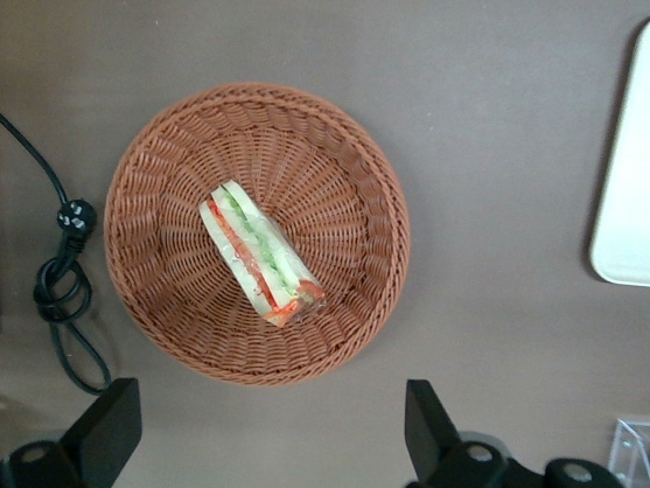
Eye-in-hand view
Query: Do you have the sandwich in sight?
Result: Yep
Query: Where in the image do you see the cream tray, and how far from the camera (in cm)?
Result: (x=644, y=153), 45.3 centimeters
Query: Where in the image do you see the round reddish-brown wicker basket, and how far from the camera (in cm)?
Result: (x=166, y=166), 44.7 centimeters
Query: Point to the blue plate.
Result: I can't see the blue plate here.
